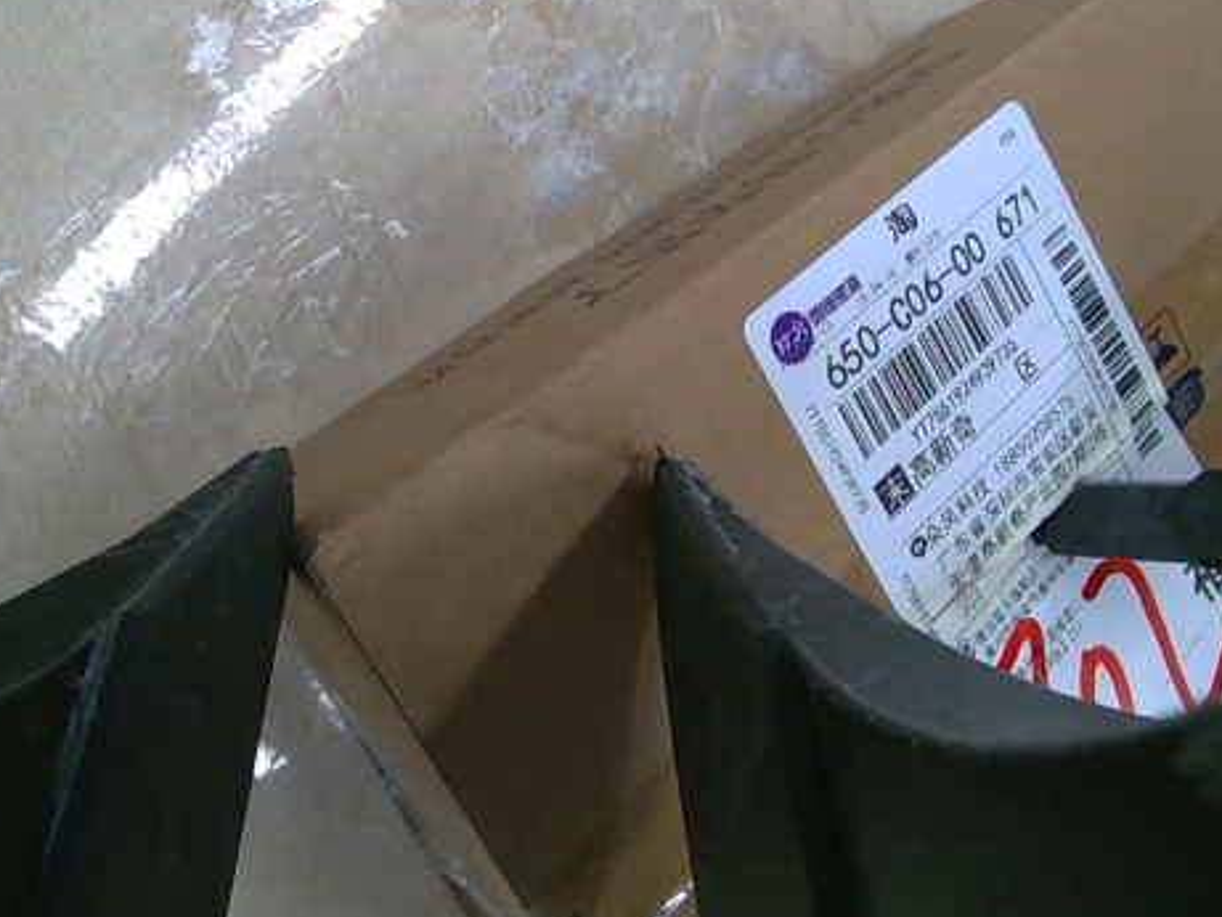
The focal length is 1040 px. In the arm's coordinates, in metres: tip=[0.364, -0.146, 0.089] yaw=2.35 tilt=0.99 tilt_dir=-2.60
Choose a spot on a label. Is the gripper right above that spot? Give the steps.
Label: at (960, 369)
Spot straight below the gripper: (469, 481)
Gap right in the image ≈ 0.085 m
Gap up in the image ≈ 0.017 m
Image right, in the arm's axes = (cos(yaw), sin(yaw)) = (cos(2.35), sin(2.35)) = (-0.703, 0.711)
Image up, in the arm's axes = (-sin(yaw), cos(yaw)) = (-0.711, -0.703)
Move = gap right × image right + gap up × image up = 0.085 × (-0.703, 0.711) + 0.017 × (-0.711, -0.703) = (-0.072, 0.048) m
Target = tip + move = (0.364, -0.146) + (-0.072, 0.048) = (0.292, -0.098) m
Distance to move = √((-0.072)² + 0.048²) = 0.087 m
Lined up (within 0.02 m)? 0.087 ≥ 0.02, so no
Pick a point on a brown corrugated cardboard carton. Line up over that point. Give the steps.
Brown corrugated cardboard carton: at (1178, 64)
Spot straight below the gripper: (469, 481)
Gap right in the image ≈ 0.146 m
Gap up in the image ≈ 0.079 m
Image right, in the arm's axes = (cos(yaw), sin(yaw)) = (cos(2.35), sin(2.35)) = (-0.703, 0.711)
Image up, in the arm's axes = (-sin(yaw), cos(yaw)) = (-0.711, -0.703)
Move = gap right × image right + gap up × image up = 0.146 × (-0.703, 0.711) + 0.079 × (-0.711, -0.703) = (-0.159, 0.048) m
Target = tip + move = (0.364, -0.146) + (-0.159, 0.048) = (0.205, -0.098) m
Distance to move = √((-0.159)² + 0.048²) = 0.166 m
Lined up before the move (within 0.02 m)? 0.166 ≥ 0.02, so no
